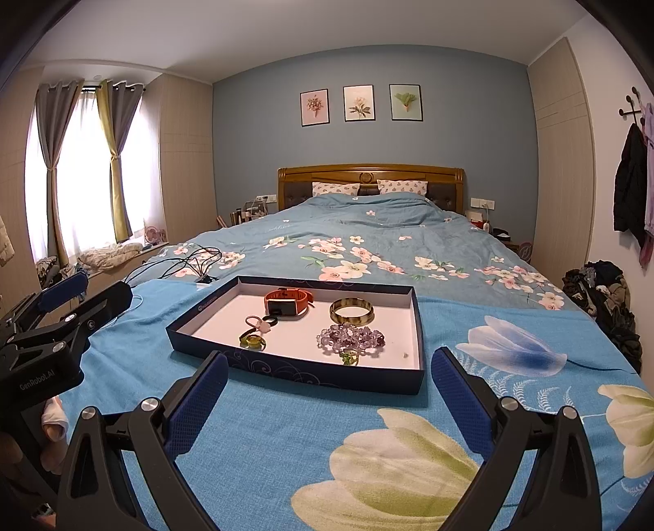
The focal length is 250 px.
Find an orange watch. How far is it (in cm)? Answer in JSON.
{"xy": [287, 301], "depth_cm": 34.3}
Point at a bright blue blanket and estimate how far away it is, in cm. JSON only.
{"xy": [287, 456], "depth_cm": 15.6}
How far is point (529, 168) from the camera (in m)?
1.653
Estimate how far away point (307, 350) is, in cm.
28.0
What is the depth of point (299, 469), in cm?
14.5
